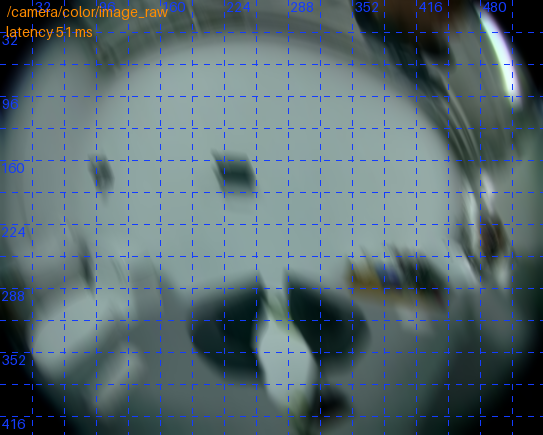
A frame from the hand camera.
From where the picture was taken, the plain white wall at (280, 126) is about 24.4 in away.
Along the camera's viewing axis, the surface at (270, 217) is 26.4 in out.
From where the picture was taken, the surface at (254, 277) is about 27.3 in away.
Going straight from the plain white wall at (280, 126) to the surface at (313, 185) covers 14.8 in.
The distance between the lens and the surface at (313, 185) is 26.5 in.
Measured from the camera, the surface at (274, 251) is 27.2 in away.
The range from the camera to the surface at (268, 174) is 25.5 in.
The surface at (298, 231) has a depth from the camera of 27.2 in.
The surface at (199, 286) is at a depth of 26.3 in.
